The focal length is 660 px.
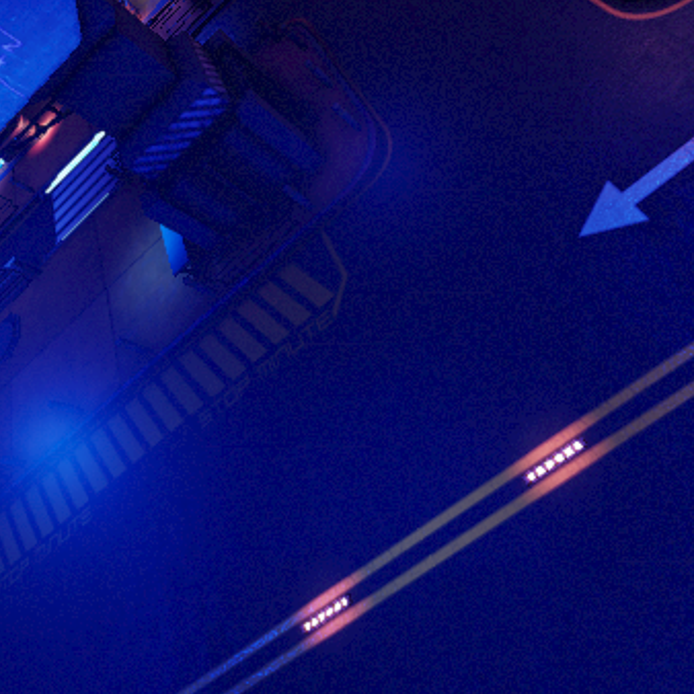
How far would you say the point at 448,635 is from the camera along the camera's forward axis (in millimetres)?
11687

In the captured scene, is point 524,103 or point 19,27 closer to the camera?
point 19,27

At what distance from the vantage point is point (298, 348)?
15.4m

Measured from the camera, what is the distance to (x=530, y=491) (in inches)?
453

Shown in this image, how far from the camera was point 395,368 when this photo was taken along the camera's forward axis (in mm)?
13719

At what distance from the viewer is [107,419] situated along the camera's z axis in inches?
738

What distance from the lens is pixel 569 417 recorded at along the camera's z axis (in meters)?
11.4

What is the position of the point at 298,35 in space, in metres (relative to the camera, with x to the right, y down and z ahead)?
(-1.50, -9.64, 18.93)

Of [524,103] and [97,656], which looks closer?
[524,103]

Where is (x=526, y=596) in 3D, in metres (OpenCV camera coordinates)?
(2.76, 3.74, 11.14)

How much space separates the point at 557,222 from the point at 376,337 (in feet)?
14.3

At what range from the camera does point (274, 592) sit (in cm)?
1389

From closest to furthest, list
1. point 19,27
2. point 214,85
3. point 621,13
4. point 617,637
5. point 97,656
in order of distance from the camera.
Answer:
point 19,27, point 617,637, point 621,13, point 214,85, point 97,656

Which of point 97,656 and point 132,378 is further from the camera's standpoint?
point 132,378

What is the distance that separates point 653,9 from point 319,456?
1139cm

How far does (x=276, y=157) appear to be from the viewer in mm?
15958

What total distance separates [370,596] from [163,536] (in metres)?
5.84

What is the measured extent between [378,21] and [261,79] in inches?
158

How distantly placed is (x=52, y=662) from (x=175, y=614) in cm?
424

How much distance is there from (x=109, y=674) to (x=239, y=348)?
764 cm

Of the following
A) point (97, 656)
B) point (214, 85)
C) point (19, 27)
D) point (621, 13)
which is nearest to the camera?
point (19, 27)

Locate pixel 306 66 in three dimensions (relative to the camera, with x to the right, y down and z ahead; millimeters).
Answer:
(-1080, -7522, 16524)

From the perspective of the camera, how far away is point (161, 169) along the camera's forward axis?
15570 millimetres
